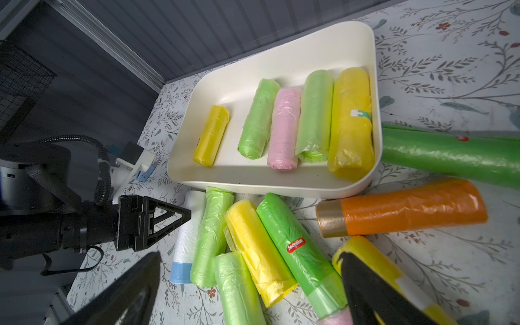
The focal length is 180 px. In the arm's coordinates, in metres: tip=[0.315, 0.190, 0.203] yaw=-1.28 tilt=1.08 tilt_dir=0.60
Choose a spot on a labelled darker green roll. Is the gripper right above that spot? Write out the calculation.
Labelled darker green roll: at (425, 151)
Spot straight below the gripper: (316, 270)
Offset right in the picture ~ 0.138 m
Offset up in the picture ~ 0.109 m
Picture right, in the arm's axes = (cos(yaw), sin(yaw)) = (cos(-1.28), sin(-1.28)) = (0.287, -0.958)
Picture up, in the arm's axes = (-sin(yaw), cos(yaw)) = (0.958, 0.287)
Move = offset right * picture right + offset up * picture up = 0.138 * (0.287, -0.958) + 0.109 * (0.958, 0.287) = (0.144, -0.101) m
New position = tip + move = (0.315, 0.190) + (0.144, -0.101) = (0.459, 0.089) m
Length of the move = sqrt(0.144**2 + (-0.101)**2) = 0.176 m
Lined up (within 0.02 m)? 0.176 >= 0.02, so no
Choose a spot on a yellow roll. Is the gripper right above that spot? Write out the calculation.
Yellow roll: at (273, 279)
Spot straight below the gripper: (316, 270)
Offset right in the picture ~ -0.053 m
Offset up in the picture ~ -0.008 m
Picture right, in the arm's axes = (cos(yaw), sin(yaw)) = (cos(-1.28), sin(-1.28)) = (0.287, -0.958)
Picture up, in the arm's axes = (-sin(yaw), cos(yaw)) = (0.958, 0.287)
Move = offset right * picture right + offset up * picture up = -0.053 * (0.287, -0.958) + (-0.008) * (0.958, 0.287) = (-0.023, 0.048) m
New position = tip + move = (0.315, 0.190) + (-0.023, 0.048) = (0.292, 0.238) m
Length of the move = sqrt((-0.023)**2 + 0.048**2) = 0.053 m
Lined up (within 0.02 m)? 0.053 >= 0.02, so no
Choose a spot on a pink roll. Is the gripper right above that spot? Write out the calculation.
Pink roll: at (282, 159)
Spot straight below the gripper: (316, 270)
Offset right in the picture ~ -0.027 m
Offset up in the picture ~ 0.140 m
Picture right, in the arm's axes = (cos(yaw), sin(yaw)) = (cos(-1.28), sin(-1.28)) = (0.287, -0.958)
Picture up, in the arm's axes = (-sin(yaw), cos(yaw)) = (0.958, 0.287)
Move = offset right * picture right + offset up * picture up = -0.027 * (0.287, -0.958) + 0.140 * (0.958, 0.287) = (0.126, 0.066) m
New position = tip + move = (0.315, 0.190) + (0.126, 0.066) = (0.441, 0.256) m
Length of the move = sqrt(0.126**2 + 0.066**2) = 0.142 m
Lined up (within 0.02 m)? 0.142 >= 0.02, so no
